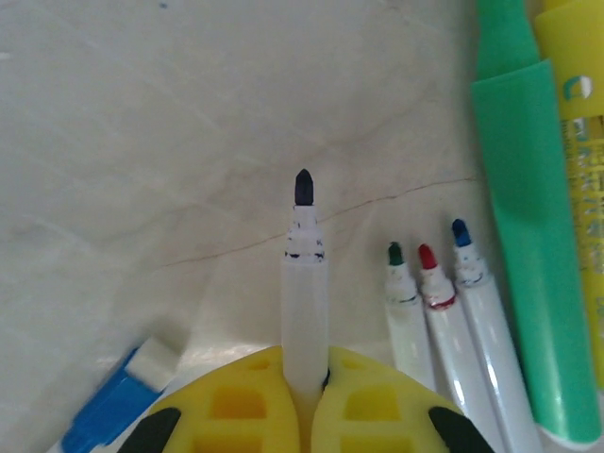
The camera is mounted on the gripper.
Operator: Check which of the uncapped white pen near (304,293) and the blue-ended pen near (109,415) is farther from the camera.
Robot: blue-ended pen
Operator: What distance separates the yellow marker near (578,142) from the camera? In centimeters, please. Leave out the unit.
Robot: 7.6
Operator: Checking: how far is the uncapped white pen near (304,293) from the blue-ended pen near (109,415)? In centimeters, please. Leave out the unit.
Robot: 7.0
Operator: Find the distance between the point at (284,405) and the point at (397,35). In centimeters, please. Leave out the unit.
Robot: 7.8
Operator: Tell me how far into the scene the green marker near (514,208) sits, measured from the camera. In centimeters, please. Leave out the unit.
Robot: 8.2
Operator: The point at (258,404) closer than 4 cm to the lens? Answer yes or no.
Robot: No
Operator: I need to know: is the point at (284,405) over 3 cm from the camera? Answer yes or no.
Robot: Yes
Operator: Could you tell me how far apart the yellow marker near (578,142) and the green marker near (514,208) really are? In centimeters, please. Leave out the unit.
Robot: 1.7
